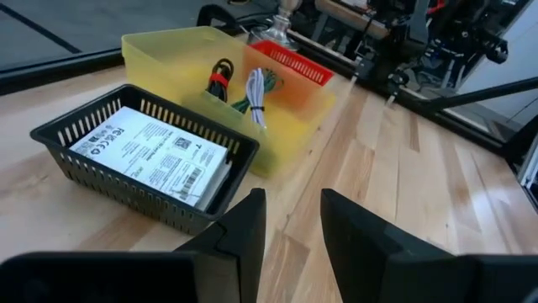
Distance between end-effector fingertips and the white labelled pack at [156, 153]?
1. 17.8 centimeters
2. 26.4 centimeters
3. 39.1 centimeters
1
